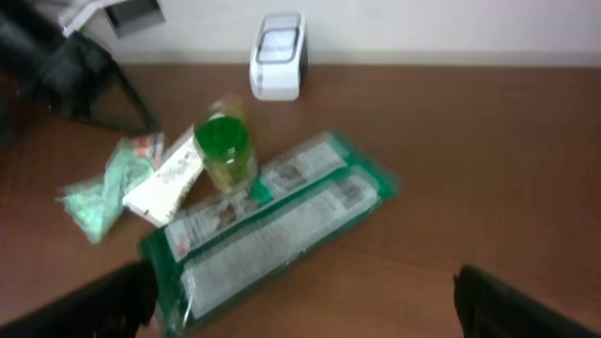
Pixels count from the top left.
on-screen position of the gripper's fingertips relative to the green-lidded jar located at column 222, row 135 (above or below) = Below.
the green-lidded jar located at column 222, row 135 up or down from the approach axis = Down.
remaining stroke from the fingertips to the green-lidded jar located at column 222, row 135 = 283 mm.
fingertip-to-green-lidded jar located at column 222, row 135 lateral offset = 94 mm to the left.
